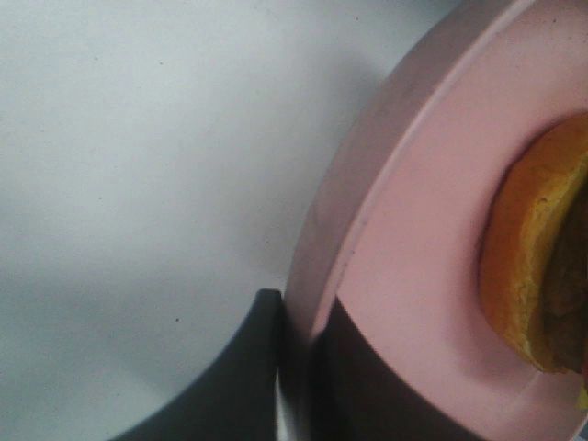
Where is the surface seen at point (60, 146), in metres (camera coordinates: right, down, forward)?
(-0.083, -0.020, 0.165)

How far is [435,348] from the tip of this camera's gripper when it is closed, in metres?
0.06

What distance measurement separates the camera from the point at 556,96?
0.14m

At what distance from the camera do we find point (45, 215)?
0.17 m

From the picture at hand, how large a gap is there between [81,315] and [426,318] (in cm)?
13.4

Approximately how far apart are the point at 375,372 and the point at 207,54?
151 mm

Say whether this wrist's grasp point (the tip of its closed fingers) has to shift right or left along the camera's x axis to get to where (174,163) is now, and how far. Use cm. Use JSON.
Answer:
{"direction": "left", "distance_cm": 5.1}

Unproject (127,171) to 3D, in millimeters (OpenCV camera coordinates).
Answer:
(-66, -13, 181)

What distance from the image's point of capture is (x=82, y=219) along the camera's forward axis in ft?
0.58

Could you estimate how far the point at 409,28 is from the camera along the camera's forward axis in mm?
255

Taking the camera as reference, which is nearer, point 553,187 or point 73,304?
point 553,187

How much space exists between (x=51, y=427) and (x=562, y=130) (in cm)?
22.7

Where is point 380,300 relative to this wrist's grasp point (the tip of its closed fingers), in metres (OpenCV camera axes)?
(0.025, -0.002, 0.015)

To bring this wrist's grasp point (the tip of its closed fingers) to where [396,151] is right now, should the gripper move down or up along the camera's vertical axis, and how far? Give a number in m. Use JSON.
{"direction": "up", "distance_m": 0.041}

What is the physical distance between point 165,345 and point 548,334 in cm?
15.9

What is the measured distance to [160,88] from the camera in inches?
7.17

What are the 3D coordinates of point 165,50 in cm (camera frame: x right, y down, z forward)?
(-5.0, -5.9, 18.0)

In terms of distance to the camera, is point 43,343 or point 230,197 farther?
point 230,197

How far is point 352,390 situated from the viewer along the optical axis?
74 millimetres

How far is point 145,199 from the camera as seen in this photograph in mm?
189

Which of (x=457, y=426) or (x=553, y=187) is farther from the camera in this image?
(x=553, y=187)

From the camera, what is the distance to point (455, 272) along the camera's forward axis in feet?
0.52

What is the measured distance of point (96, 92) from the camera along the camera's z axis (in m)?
0.17

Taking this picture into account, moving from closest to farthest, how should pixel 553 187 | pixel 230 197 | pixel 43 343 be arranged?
1. pixel 553 187
2. pixel 43 343
3. pixel 230 197

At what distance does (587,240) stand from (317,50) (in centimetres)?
14.1

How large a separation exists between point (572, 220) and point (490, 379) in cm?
6.7

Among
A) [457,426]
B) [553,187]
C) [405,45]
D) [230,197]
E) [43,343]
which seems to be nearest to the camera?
[457,426]
